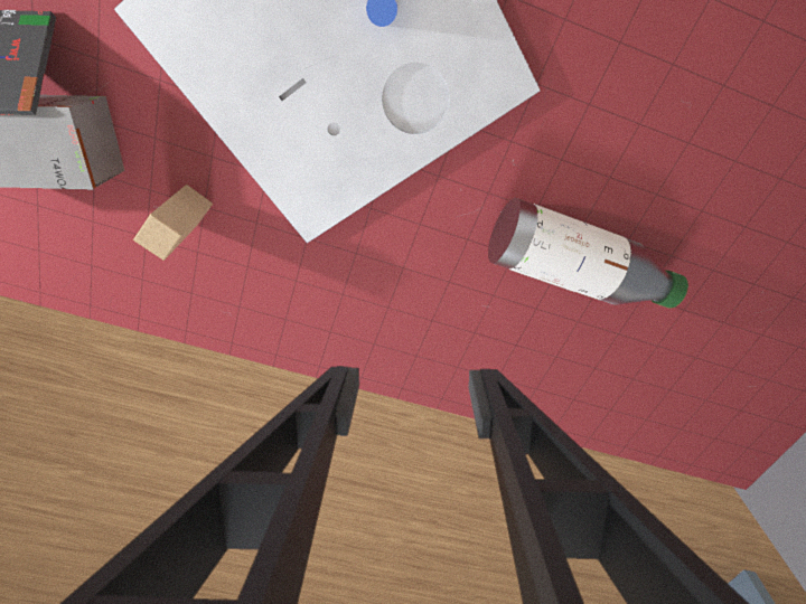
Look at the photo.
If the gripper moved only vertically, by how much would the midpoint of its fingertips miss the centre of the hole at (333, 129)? around 55 mm
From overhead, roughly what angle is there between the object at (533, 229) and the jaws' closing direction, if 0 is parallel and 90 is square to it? around 20°
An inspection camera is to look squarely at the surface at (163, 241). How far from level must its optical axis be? around 90°
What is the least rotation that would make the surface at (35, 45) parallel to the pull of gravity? around 47°
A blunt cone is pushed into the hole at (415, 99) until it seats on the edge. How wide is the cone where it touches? around 49 mm
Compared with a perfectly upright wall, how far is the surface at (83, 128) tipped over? around 0°
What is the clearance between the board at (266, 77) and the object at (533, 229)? around 59 mm
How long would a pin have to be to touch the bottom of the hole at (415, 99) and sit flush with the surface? around 6 mm
